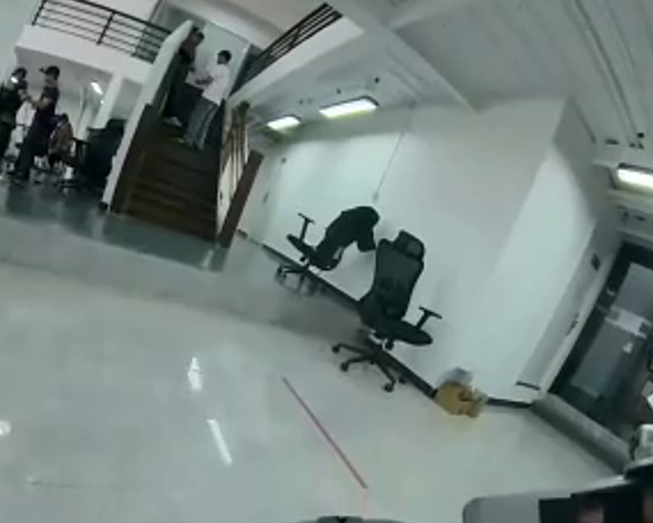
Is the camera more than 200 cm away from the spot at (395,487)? Nope.
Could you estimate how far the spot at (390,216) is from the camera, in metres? 3.737 m.
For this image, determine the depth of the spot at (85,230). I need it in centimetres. 238.2 cm.
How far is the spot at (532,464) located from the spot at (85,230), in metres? 3.771 m.
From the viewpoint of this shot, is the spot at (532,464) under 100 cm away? Nope.
